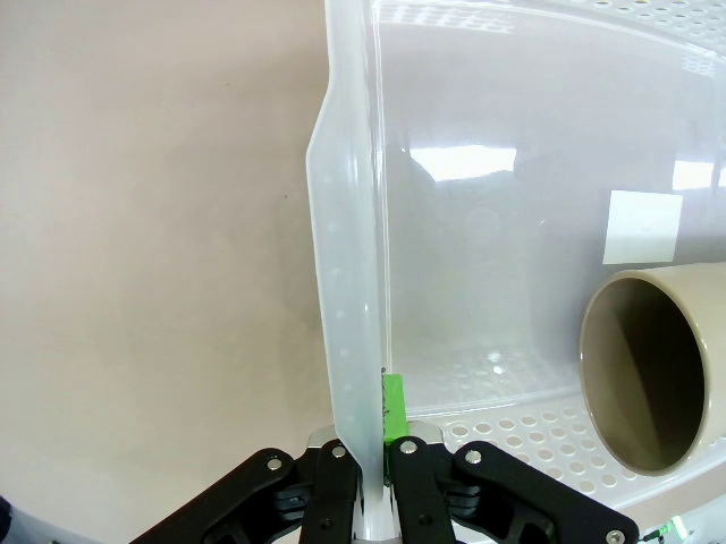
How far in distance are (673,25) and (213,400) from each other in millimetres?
308

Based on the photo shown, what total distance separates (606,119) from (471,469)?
0.155 m

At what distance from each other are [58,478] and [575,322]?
405 millimetres

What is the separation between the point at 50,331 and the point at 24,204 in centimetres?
7.8

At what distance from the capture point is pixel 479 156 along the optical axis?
15.8 centimetres

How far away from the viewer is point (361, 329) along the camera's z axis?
0.309 feet

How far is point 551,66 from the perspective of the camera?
14.2 centimetres

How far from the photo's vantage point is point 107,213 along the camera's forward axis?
0.555 ft

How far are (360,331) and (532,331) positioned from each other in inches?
5.17

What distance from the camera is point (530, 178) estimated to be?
162 millimetres

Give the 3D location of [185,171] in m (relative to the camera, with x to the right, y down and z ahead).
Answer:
(-0.077, -0.046, 0.163)

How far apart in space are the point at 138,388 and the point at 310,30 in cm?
20.6

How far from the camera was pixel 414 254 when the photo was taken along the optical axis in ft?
0.575

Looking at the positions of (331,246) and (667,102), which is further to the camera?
(667,102)

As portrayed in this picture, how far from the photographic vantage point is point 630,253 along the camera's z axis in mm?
176

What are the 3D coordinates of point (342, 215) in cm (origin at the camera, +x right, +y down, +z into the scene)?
(-0.4, -1.3, 8.5)

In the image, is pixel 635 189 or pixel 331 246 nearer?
pixel 331 246

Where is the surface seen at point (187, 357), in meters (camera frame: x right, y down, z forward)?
(-0.091, 0.042, 0.198)

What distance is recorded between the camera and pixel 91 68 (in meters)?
0.142

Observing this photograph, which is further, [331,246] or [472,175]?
[472,175]

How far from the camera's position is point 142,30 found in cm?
13.7
